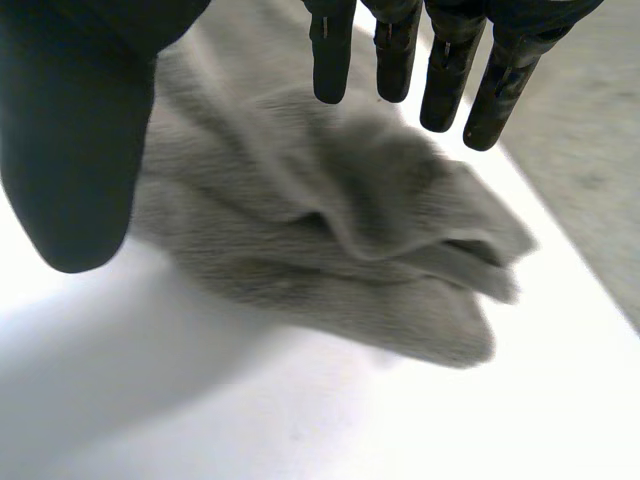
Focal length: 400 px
(1) Camera-to-spot at (592, 424) range?
Solution: 15.6 in
(2) Which is more close to camera, the spot at (560, 302) or the spot at (92, 465)?
Solution: the spot at (92, 465)
(3) Based on this photo, what's the distance between the spot at (472, 433) and the spot at (560, 302)?
Solution: 9.2 in
(4) depth from camera for the spot at (472, 433)
Solution: 12.9 in
(5) depth from camera for the spot at (504, 131)
Solution: 25.9 in
(6) distance from camera to the spot at (582, 251)?
Solution: 23.2 in
